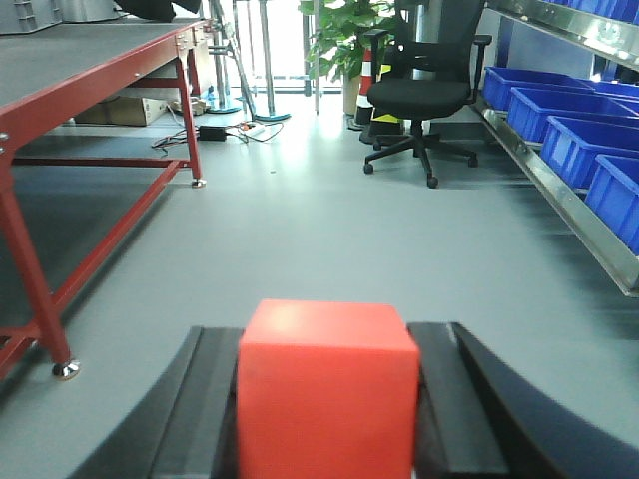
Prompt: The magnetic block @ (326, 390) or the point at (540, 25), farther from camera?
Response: The point at (540, 25).

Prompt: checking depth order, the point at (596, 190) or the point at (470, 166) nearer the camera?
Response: The point at (596, 190).

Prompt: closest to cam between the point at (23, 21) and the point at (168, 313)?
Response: The point at (168, 313).

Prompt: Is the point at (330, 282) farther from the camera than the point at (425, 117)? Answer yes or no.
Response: No.

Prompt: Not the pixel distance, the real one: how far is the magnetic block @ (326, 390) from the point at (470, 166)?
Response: 2.80 meters.

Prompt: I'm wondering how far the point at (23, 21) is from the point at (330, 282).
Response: 1.77 meters.

